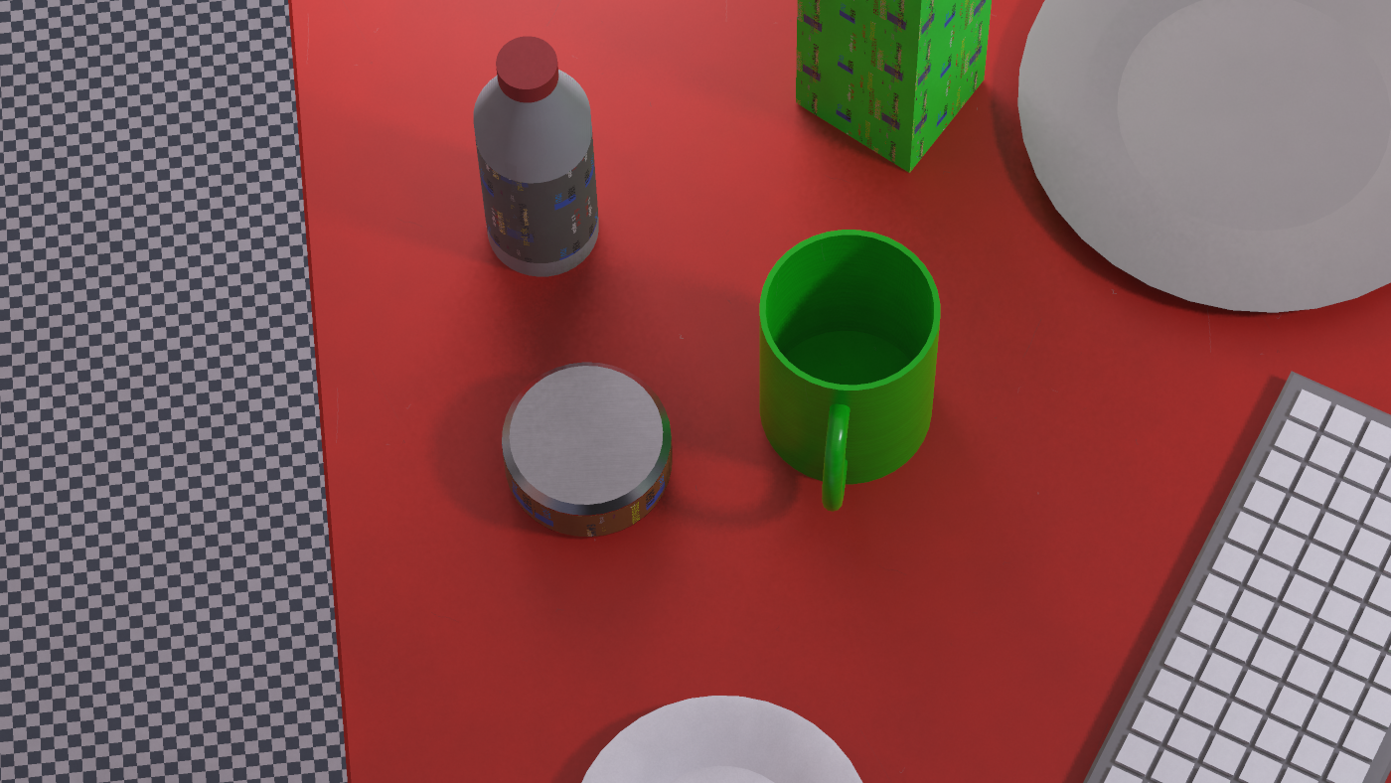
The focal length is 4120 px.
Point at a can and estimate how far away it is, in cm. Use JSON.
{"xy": [587, 449], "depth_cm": 205.6}
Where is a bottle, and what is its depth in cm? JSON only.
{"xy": [537, 162], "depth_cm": 203.2}
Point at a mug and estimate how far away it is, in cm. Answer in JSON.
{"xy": [848, 337], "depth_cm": 211.7}
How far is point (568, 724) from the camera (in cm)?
203.0
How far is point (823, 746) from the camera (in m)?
2.007
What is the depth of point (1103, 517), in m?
2.075
